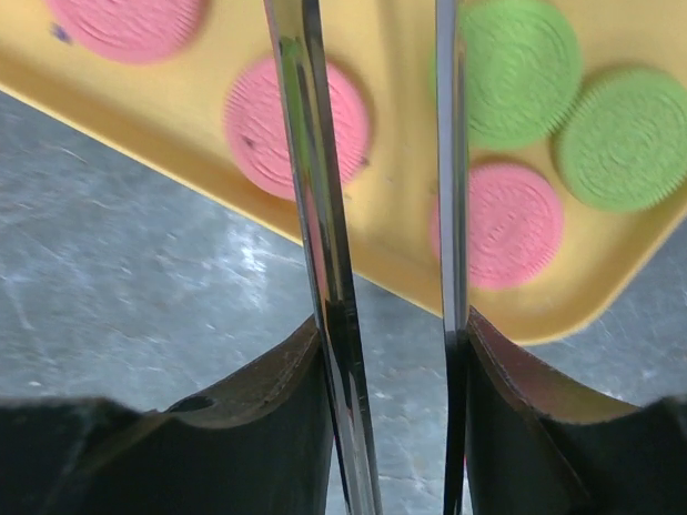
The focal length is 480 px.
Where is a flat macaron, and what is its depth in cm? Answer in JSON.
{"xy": [495, 224], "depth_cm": 15.9}
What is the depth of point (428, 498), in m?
0.224
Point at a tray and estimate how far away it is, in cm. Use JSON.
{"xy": [390, 121], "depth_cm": 15.2}
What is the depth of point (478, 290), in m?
0.171
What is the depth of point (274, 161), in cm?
15.0
